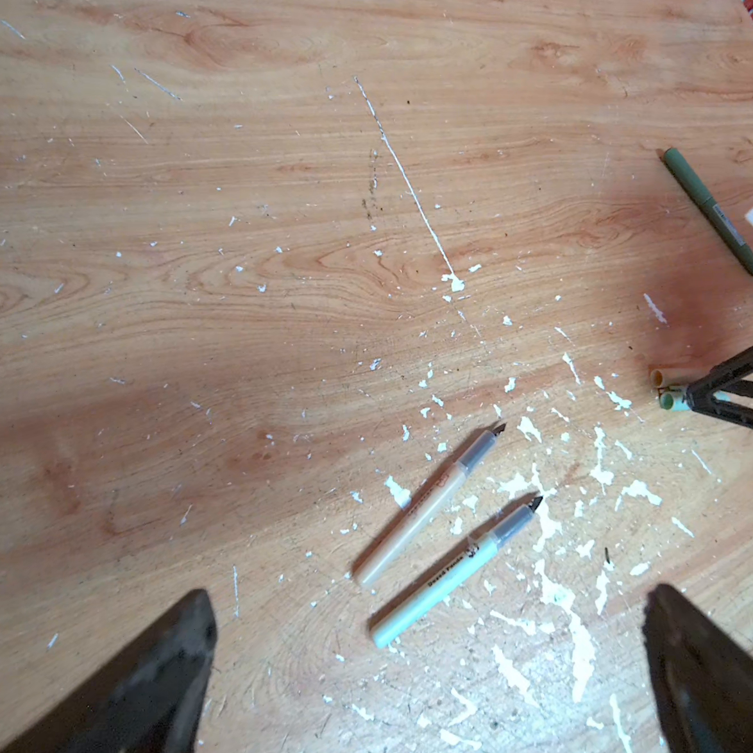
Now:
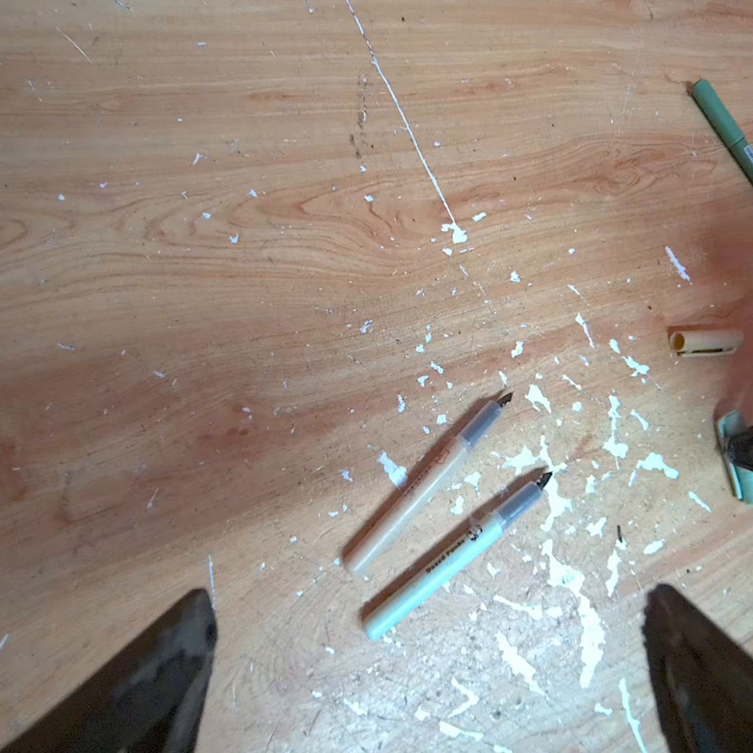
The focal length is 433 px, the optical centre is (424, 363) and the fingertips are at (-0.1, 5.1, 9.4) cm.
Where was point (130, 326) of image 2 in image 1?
[172, 363]
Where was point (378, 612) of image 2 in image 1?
[384, 623]
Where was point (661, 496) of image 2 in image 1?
[646, 521]
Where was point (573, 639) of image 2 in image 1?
[565, 655]
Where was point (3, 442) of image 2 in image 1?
[61, 463]
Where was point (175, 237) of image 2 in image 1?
[212, 287]
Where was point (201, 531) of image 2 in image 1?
[227, 544]
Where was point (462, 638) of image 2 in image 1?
[461, 650]
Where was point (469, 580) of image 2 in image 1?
[467, 595]
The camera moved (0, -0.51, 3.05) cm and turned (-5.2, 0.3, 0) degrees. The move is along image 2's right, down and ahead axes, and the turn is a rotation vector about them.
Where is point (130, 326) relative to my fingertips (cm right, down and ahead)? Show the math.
Match in image 1: (172, 363)
Lens distortion: small
Without the rotation = (172, 363) rotated by (5.2, -0.3, 0) degrees = (168, 324)
Parallax in x = 168 − 130 = 38 px
Pixels from centre = 168 − 424 = -256 px
Depth = (focal length × move right − pixels from centre × move ahead) ÷ parallax = (433 × 0 − (-256) × 3.05) ÷ 38 = (0 − (-780.8)) ÷ 38 = 780.8 ÷ 38 = 20.5 cm
Right of the camera ≈ -14.0 cm
Down from the camera ≈ -1.6 cm
From the fingertips = (right, down, depth) − fingertips = (-14.0, -1.6, 20.5) − (-0.1, 5.1, 9.4) = (-13.9, -6.7, 11.1) cm
Would the fingertips close on that exact spot? no
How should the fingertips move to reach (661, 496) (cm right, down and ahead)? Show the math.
Match in image 1: (646, 521)
Lens distortion: small
Without the rotation = (646, 521) rotated by (5.2, -0.3, 0) degrees = (637, 477)
Parallax in x = 637 − 661 = -24 px
Pixels from centre = 637 − 424 = 213 px
Depth = (focal length × move right − pixels from centre × move ahead) ÷ parallax = (433 × 0 − 213 × 3.05) ÷ (-24) = (0 − 649.65) ÷ (-24) = -649.65 ÷ (-24) = 27.1 cm
Right of the camera ≈ 14.8 cm
Down from the camera ≈ 7.8 cm
From the fingertips = (right, down, depth) − fingertips = (14.8, 7.8, 27.1) − (-0.1, 5.1, 9.4) = (14.9, 2.7, 17.7) cm
Would the fingertips close on that exact spot? no
